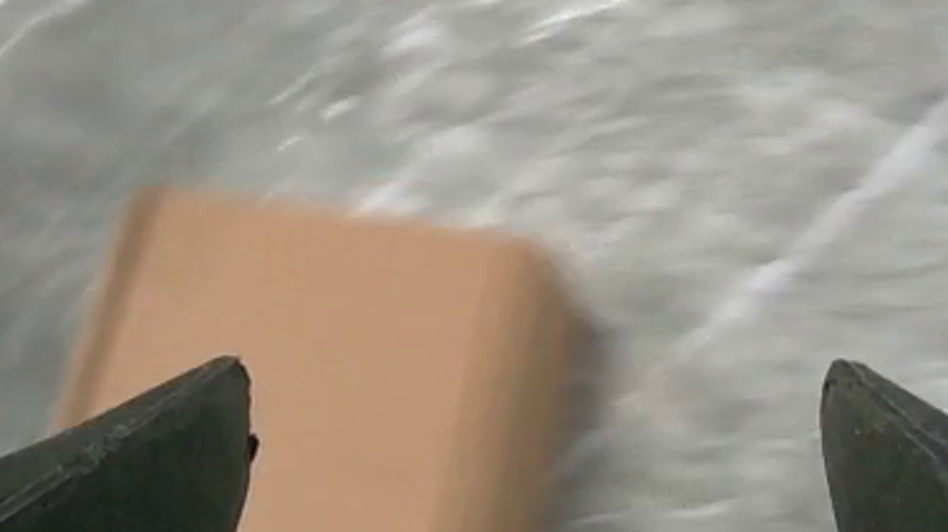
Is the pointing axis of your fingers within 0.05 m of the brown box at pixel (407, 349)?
no
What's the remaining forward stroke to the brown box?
Approx. 0.051 m.
